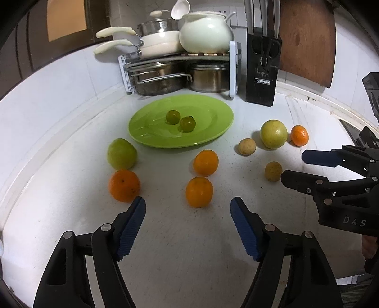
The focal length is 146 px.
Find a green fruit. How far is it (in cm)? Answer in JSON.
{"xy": [121, 154], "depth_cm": 19.2}
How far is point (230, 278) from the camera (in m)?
0.102
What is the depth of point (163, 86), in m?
0.424
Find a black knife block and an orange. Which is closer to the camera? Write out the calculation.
Black knife block: at (261, 73), depth: about 29.3 cm
Orange: at (199, 192), depth: about 14.9 cm
Depths: 14.9 < 29.3
Answer: orange
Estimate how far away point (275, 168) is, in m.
0.168
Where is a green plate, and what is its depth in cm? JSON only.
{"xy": [211, 133], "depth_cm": 24.1}
